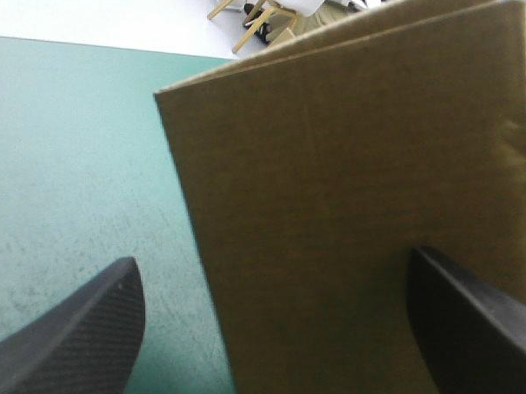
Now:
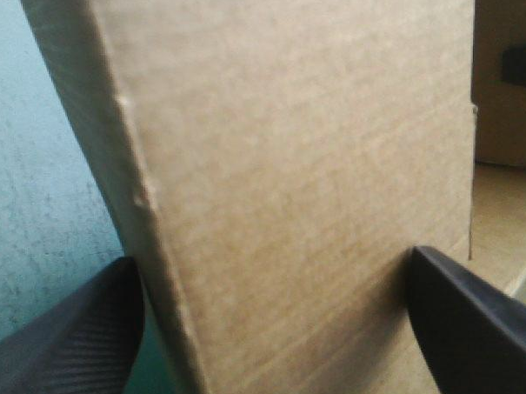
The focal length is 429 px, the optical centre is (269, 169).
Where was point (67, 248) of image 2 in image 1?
out of view
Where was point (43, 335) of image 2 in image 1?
on the gripper
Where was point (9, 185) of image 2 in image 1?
out of view
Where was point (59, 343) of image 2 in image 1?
on the gripper
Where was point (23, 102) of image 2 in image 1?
out of view
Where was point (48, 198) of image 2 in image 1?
out of view
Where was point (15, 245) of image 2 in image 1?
out of view
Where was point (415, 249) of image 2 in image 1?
on the gripper
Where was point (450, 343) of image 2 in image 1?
on the gripper
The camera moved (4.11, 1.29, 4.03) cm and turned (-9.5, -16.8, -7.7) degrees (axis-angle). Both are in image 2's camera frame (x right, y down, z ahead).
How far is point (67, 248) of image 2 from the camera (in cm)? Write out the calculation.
Match in image 1: out of view, so can't triangulate
Depth ~ 33.9 cm
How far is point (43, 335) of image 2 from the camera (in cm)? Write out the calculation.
Match in image 1: it moves with the camera, so can't triangulate
Depth ~ 8.0 cm
